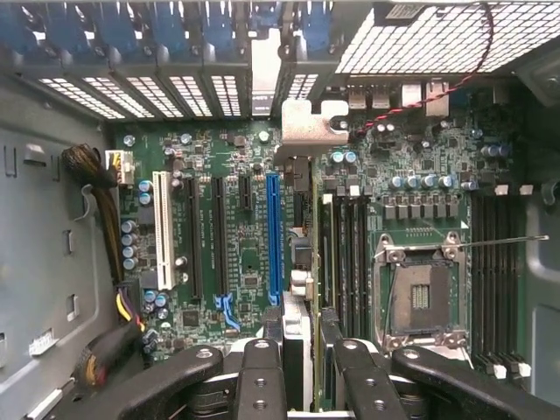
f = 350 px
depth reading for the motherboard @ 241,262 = 27 centimeters
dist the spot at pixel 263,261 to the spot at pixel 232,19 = 17 centimeters
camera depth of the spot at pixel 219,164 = 26 centimeters
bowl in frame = nope
